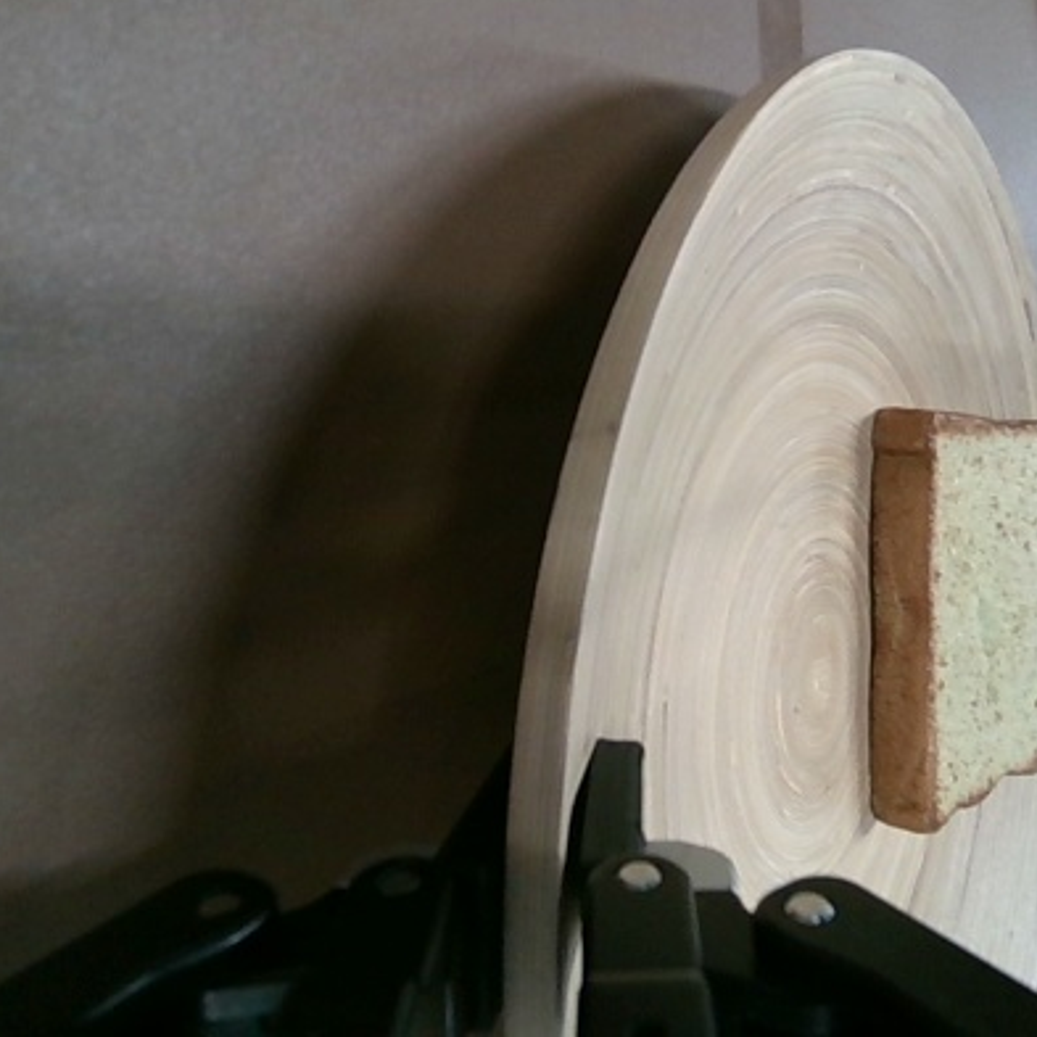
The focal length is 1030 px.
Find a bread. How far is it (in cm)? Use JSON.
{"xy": [1009, 523], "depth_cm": 30.5}
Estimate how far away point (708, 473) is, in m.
0.215
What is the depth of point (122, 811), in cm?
13.2
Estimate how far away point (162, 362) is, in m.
0.133
